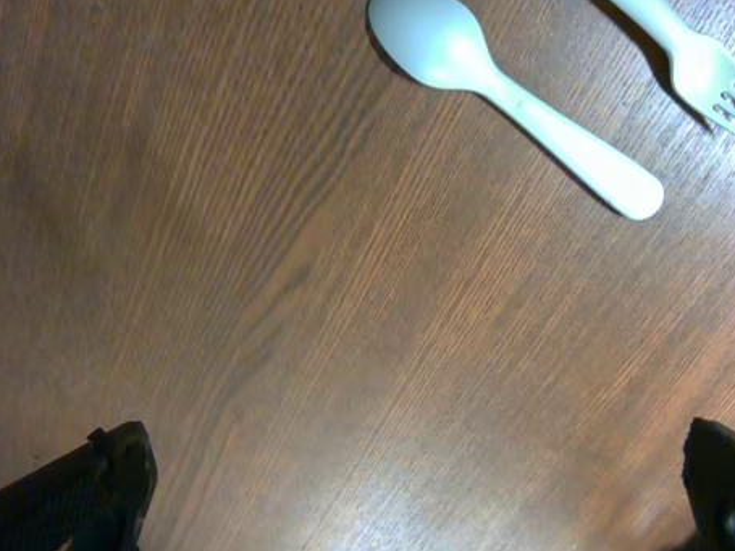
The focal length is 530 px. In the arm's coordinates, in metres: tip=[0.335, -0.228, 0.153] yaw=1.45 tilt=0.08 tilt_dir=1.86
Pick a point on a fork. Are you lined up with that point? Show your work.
Fork: pixel (713, 83)
Where the gripper would land: (382, 200)
Gap right in the picture: about 0.144 m
Gap up in the picture: about 0.054 m
Picture right, in the arm's axes = (cos(yaw), sin(yaw)) = (cos(1.45), sin(1.45)) = (0.121, 0.993)
Picture up, in the arm's axes = (-sin(yaw), cos(yaw)) = (-0.993, 0.121)
Move = gap right * picture right + gap up * picture up = 0.144 * (0.121, 0.993) + 0.054 * (-0.993, 0.121) = (-0.036, 0.150) m
New position = tip + move = (0.335, -0.228) + (-0.036, 0.150) = (0.299, -0.078) m
Distance to move = sqrt((-0.036)^2 + 0.150^2) = 0.154 m
Lined up (within 0.02 m)? 0.154 >= 0.02, so no
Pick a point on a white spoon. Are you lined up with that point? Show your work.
White spoon: pixel (427, 28)
Where the gripper would land: (382, 200)
Gap right in the picture: about 0.018 m
Gap up in the picture: about 0.074 m
Picture right, in the arm's axes = (cos(yaw), sin(yaw)) = (cos(1.45), sin(1.45)) = (0.121, 0.993)
Picture up, in the arm's axes = (-sin(yaw), cos(yaw)) = (-0.993, 0.121)
Move = gap right * picture right + gap up * picture up = 0.018 * (0.121, 0.993) + 0.074 * (-0.993, 0.121) = (-0.071, 0.027) m
New position = tip + move = (0.335, -0.228) + (-0.071, 0.027) = (0.264, -0.201) m
Distance to move = sqrt((-0.071)^2 + 0.027^2) = 0.076 m
Lined up (within 0.02 m)? 0.076 >= 0.02, so no
